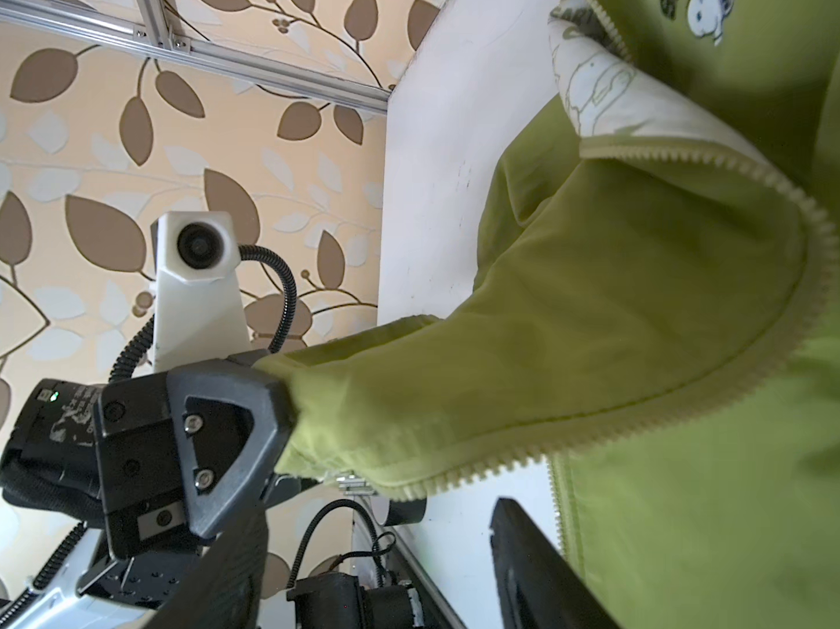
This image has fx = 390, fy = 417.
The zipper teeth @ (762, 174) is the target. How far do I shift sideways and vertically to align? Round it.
10 cm to the right, 7 cm up
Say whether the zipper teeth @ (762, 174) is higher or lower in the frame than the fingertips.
higher
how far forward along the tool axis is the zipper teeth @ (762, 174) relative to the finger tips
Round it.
4 cm
